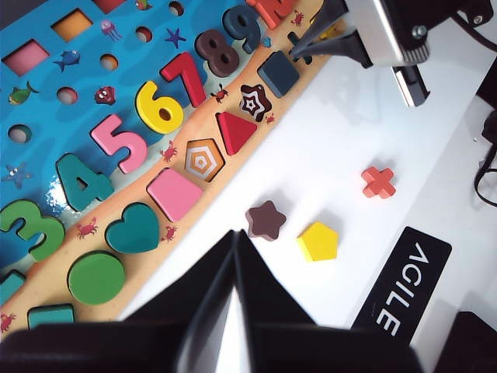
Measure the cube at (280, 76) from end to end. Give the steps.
Actual span ~ 3.4 cm
Edge pixels: (267, 59), (290, 88)
Apparent span = sqrt((290 - 267)**2 + (88 - 59)**2) = 37 px
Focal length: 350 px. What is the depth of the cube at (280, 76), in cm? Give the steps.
Distance = focal length * actual span / apparent span = 350 * 3.4 / 37 = 32.2 cm
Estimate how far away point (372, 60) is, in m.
0.210
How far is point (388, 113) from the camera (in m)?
0.381
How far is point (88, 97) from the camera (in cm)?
24.7
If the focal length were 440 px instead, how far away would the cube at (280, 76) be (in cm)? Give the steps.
Distance = focal length * actual span / apparent span = 440 * 3.4 / 37 = 40.4 cm
